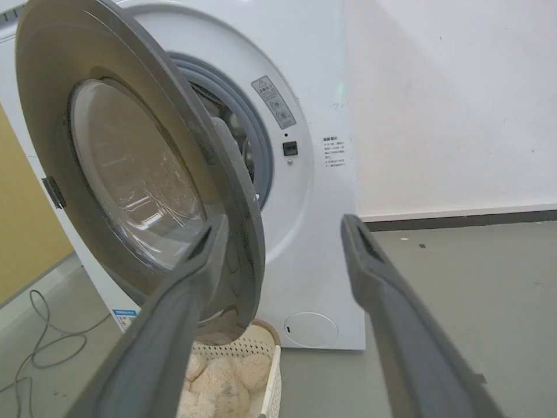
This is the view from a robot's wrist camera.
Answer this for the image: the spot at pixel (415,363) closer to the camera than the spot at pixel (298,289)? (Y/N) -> Y
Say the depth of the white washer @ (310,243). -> 50 centimeters
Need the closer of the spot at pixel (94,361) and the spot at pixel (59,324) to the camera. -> the spot at pixel (94,361)
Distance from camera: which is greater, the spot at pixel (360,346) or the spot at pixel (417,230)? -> the spot at pixel (417,230)
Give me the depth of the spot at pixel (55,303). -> 101 centimeters
